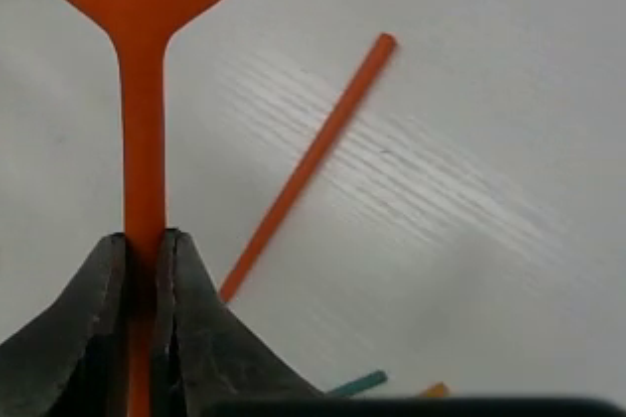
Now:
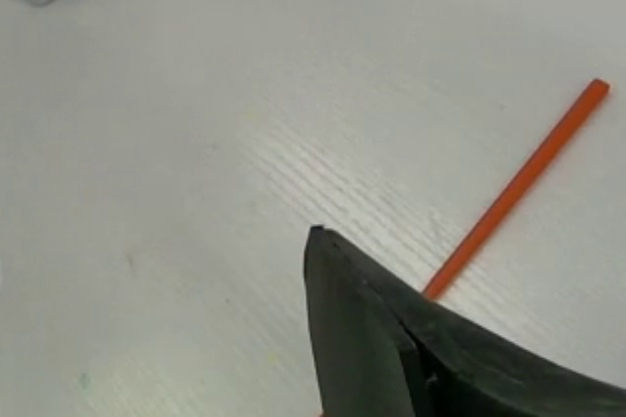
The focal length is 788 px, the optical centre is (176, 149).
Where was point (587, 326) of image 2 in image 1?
[385, 267]
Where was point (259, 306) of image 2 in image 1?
hidden
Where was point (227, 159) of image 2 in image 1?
[73, 149]
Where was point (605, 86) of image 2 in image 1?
[392, 40]
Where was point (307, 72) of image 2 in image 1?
hidden
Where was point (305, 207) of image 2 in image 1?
hidden
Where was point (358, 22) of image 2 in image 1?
hidden
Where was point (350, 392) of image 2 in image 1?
on the gripper
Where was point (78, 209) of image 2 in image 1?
out of view
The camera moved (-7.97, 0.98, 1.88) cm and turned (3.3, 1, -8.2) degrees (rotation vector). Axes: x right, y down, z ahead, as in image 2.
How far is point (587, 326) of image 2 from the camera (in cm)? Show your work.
Same point in image 1: (385, 267)
Lens distortion: small
Without the rotation = (385, 267) rotated by (-3.3, -1, 8.2) degrees = (350, 341)
Parallax in x = 350 − 587 = -237 px
Pixels from centre = 350 − 176 = 174 px
Depth = (focal length × move right − pixels from centre × move ahead) / parallax = (788 × (-7.97) − 174 × 1.88) / (-237) = (-6280.36 − 327.12) / (-237) = -6607.48 / (-237) = 27.9 cm
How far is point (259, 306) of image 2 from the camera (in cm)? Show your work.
Same point in image 1: hidden, so can't triangulate
Estimated depth ≈ 32.6 cm
